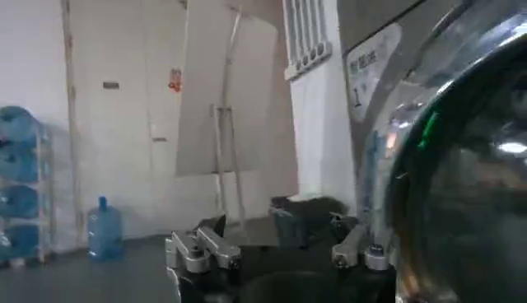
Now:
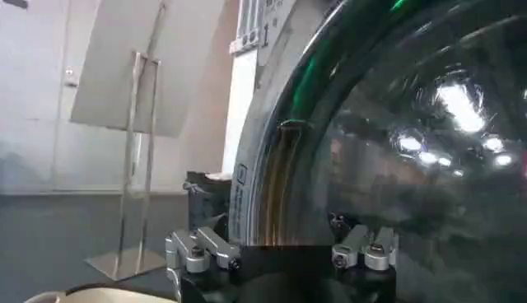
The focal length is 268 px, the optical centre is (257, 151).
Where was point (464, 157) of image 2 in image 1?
out of view
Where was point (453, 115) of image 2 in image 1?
out of view
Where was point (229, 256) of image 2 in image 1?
on the gripper
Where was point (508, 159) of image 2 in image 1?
out of view
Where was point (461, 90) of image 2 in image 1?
out of view
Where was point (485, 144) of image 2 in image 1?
out of view
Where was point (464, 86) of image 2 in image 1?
out of view
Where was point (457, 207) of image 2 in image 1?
out of view
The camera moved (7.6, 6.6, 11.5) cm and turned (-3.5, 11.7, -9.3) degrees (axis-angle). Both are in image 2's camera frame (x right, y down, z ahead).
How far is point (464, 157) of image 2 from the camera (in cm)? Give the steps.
In image 1: out of view, so can't triangulate
Depth by eye: about 20.0 cm
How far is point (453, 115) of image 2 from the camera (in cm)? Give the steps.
In image 1: out of view, so can't triangulate
Depth by eye: about 20.0 cm
